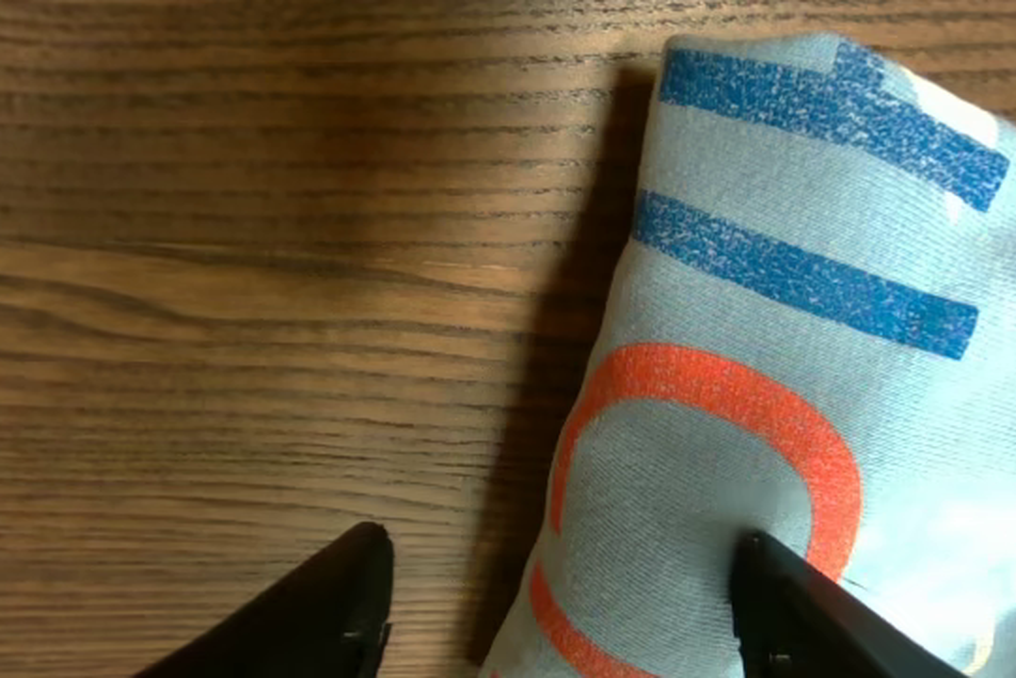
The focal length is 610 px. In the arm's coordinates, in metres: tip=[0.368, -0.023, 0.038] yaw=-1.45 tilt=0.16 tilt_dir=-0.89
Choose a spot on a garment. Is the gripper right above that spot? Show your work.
Garment: at (877, 385)
Where the gripper would land: (558, 538)
Offset right in the image ~ 0.050 m
Offset up in the image ~ 0.025 m
Image right, in the arm's axes = (cos(yaw), sin(yaw)) = (cos(-1.45), sin(-1.45)) = (0.121, -0.993)
Image up, in the arm's axes = (-sin(yaw), cos(yaw)) = (0.993, 0.121)
Move = offset right * image right + offset up * image up = 0.050 * (0.121, -0.993) + 0.025 * (0.993, 0.121) = (0.031, -0.047) m
Target = tip + move = (0.368, -0.023) + (0.031, -0.047) = (0.399, -0.070) m
Length of the move = sqrt(0.031**2 + (-0.047)**2) = 0.056 m
Lined up (within 0.02 m)? 0.056 >= 0.02, so no
